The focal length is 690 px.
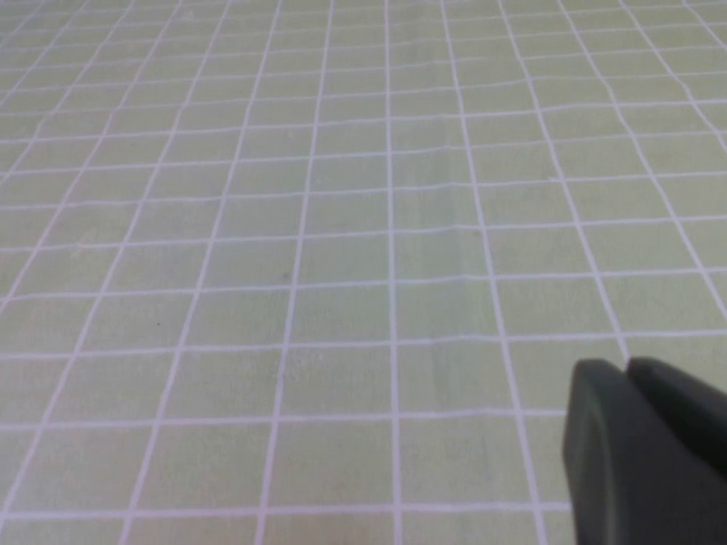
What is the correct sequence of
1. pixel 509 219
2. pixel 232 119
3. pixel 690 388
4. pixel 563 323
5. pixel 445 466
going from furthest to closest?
1. pixel 232 119
2. pixel 509 219
3. pixel 563 323
4. pixel 445 466
5. pixel 690 388

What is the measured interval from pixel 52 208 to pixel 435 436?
274 millimetres

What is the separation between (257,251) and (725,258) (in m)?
0.235

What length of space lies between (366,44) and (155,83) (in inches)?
6.47

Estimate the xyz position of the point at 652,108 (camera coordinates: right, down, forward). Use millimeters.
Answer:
(186, -114, 444)

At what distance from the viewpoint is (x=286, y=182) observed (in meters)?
0.414

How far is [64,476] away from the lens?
0.911 feet

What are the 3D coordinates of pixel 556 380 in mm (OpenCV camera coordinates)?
(82, 40, 293)

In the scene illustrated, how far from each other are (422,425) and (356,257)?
0.110m

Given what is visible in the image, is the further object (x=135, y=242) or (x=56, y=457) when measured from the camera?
(x=135, y=242)

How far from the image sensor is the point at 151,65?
21.38 inches

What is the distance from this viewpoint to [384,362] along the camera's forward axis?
1.007ft

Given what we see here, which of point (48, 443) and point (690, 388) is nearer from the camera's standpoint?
point (690, 388)

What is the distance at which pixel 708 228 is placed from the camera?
1.166 ft

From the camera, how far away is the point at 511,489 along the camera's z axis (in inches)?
10.14

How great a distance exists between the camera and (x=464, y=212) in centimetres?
38.0

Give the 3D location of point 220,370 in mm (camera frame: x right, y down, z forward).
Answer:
(-63, 38, 311)

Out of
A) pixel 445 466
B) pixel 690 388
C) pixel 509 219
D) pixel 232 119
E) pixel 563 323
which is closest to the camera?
pixel 690 388

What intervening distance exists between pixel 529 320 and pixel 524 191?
3.98 inches

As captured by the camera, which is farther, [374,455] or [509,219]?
[509,219]

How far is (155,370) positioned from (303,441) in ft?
0.269

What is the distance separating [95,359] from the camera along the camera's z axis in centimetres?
32.2

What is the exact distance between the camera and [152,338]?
32.9 cm
